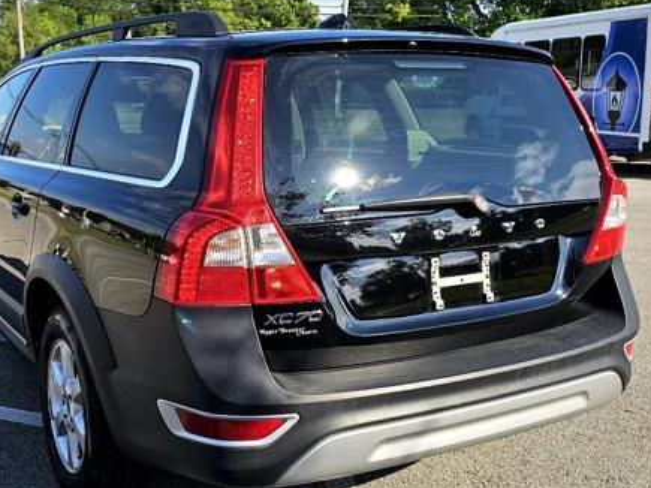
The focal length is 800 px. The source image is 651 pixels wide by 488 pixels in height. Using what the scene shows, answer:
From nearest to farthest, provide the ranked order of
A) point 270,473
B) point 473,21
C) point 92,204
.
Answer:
point 270,473
point 92,204
point 473,21

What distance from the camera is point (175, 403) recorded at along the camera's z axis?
2380 millimetres

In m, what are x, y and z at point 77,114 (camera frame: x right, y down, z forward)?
(-1.05, -0.55, 3.35)

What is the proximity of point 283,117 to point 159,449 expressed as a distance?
1115mm

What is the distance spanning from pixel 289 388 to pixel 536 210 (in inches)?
45.7

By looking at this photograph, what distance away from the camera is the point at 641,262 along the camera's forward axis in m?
7.81

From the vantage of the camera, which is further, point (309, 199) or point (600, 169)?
point (600, 169)

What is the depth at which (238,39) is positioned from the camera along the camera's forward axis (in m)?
2.63

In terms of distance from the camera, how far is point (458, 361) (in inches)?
105

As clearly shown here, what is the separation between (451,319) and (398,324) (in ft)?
0.71

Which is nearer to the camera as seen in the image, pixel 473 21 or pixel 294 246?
pixel 294 246

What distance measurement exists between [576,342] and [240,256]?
1.36m

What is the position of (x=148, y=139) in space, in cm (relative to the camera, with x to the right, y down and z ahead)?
(-61, -36, 275)

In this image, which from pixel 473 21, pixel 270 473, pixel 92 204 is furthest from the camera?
pixel 473 21

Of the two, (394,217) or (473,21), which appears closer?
(394,217)

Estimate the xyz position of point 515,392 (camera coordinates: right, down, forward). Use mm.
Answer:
(637, 501, 2724)

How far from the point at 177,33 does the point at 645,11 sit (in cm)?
1336

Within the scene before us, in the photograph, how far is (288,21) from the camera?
70798 mm

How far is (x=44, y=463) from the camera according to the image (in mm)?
3418

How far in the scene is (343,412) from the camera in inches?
94.3

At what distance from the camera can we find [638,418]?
406 centimetres

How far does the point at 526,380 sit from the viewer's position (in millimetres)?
2755

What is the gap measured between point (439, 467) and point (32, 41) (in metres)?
69.1
